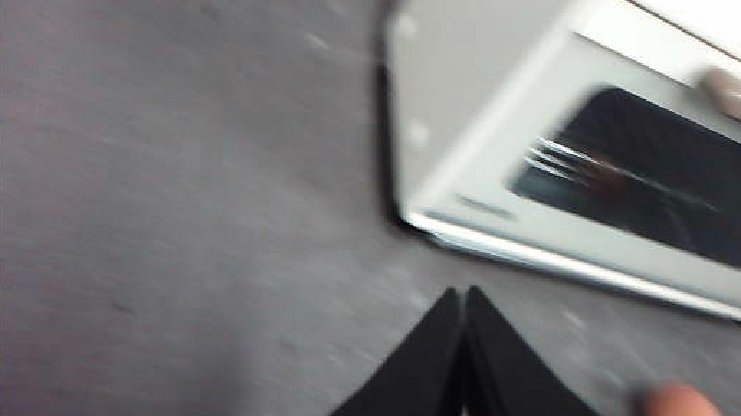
In this image, the toaster oven @ (620, 114) sits on the gripper's right.
The camera is separated from the toaster oven @ (620, 114) by 0.339 meters.
